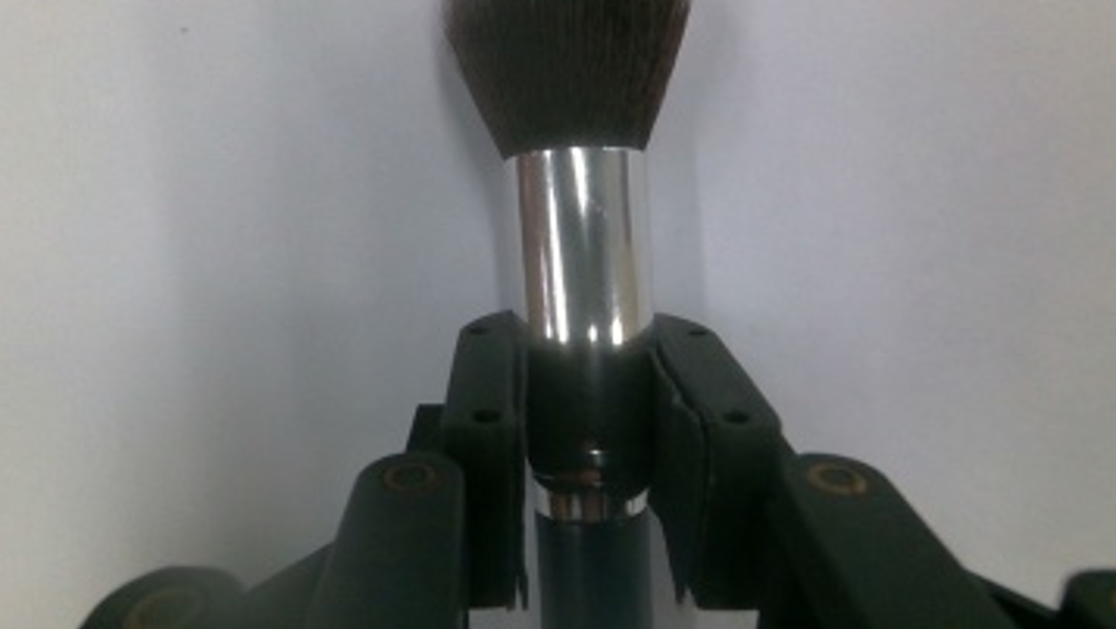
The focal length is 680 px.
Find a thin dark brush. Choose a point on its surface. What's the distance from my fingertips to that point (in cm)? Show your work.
Where the fingertips would meet: pixel (574, 366), depth: about 11.2 cm
Thin dark brush: pixel (564, 23), depth: about 7.9 cm
Ahead = object depth - fingertip depth = 7.9 - 11.2 = -3.3 cm
Right of the fingertips: about -0.4 cm
Down from the fingertips: about -4.2 cm
Total distance = sqrt(ahead^2 + right^2 + down^2) = sqrt((-3.3)^2 + (-0.4)^2 + (-4.2)^2) = 5.4 cm
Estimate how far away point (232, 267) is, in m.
0.115
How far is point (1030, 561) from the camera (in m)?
0.107
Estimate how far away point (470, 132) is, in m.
0.110
